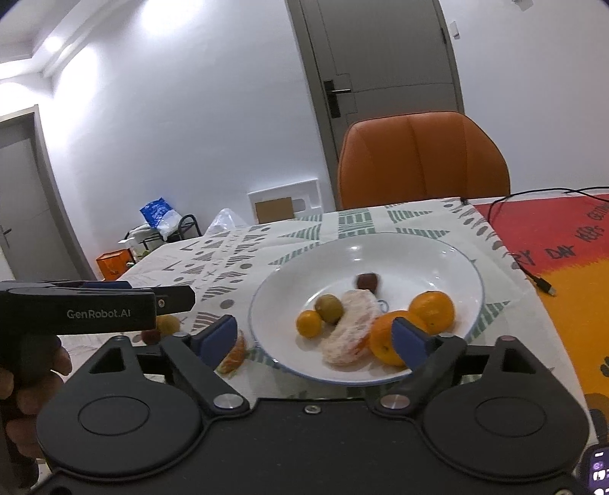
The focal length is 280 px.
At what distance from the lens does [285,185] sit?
1.704 metres

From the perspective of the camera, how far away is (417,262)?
28.1cm

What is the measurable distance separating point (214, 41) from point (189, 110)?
19.43 inches

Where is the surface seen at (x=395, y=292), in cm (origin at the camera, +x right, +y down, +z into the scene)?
(8.2, 4.1, 27.2)

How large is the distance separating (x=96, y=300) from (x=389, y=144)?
72.3 cm

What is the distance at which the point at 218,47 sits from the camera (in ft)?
4.449

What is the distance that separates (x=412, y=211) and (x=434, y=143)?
14.08 inches

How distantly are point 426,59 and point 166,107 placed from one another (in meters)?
1.667

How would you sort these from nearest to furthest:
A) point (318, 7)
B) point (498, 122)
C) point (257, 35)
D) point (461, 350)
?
point (461, 350) → point (498, 122) → point (318, 7) → point (257, 35)

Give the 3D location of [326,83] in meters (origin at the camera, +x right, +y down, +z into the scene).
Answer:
(0.080, -0.954, 1.415)

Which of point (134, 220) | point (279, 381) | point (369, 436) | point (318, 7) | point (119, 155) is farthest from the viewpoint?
point (134, 220)

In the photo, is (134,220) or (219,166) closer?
(219,166)

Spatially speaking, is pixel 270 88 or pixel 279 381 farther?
pixel 270 88

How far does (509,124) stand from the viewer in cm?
91.4

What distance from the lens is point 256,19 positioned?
1.257 m

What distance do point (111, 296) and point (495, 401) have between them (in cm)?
16.9

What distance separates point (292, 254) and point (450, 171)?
1.757 ft

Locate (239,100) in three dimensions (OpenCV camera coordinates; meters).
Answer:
(-0.446, -0.918, 1.517)

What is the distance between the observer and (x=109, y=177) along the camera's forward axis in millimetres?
1848

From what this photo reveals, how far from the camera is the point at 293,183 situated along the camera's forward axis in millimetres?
1713

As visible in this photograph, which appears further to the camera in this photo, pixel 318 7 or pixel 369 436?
pixel 318 7

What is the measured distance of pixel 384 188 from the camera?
68.9 cm

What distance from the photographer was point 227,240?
528 mm
